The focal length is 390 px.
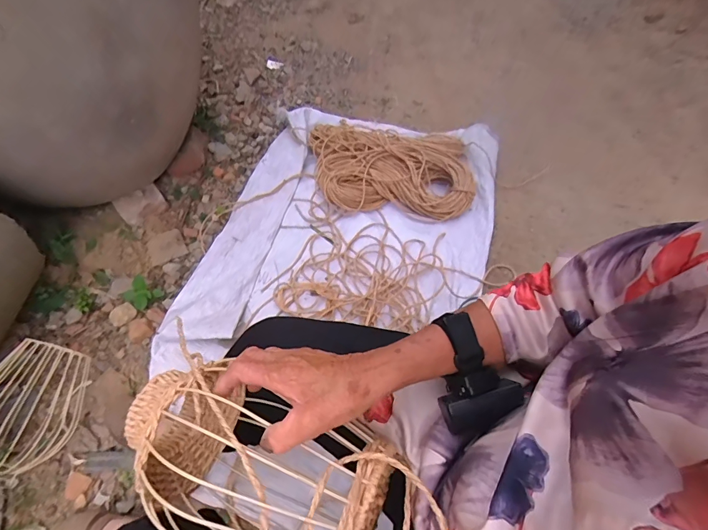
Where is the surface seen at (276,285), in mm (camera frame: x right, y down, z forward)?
(-195, 53, 997)

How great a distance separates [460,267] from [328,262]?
1.142 feet

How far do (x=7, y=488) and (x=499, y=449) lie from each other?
936mm

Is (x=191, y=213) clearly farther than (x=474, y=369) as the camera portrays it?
Yes

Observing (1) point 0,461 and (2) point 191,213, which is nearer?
(1) point 0,461

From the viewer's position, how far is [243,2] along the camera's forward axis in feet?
6.27

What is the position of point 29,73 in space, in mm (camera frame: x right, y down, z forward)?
(-523, -308, 634)

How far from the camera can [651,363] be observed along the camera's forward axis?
230 millimetres

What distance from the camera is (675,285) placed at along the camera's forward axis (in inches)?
9.45

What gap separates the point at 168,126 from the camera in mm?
1046

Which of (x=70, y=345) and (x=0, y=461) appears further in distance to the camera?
(x=70, y=345)

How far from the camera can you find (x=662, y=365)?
0.731 feet

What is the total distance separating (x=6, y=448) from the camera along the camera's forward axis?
0.78 meters

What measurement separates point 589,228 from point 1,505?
58.25 inches

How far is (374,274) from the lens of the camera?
100.1 centimetres

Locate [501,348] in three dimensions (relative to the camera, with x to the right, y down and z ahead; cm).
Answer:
(13.3, 7.5, 35.4)

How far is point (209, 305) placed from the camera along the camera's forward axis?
3.084 ft

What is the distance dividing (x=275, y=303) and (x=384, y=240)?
0.35 metres

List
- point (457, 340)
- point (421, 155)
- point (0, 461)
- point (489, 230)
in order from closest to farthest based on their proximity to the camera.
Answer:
point (457, 340)
point (0, 461)
point (489, 230)
point (421, 155)

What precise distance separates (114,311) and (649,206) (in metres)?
1.47

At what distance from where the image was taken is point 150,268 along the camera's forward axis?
1040 millimetres

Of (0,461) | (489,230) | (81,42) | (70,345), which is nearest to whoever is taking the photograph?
(81,42)

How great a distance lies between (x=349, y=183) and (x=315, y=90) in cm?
63.3
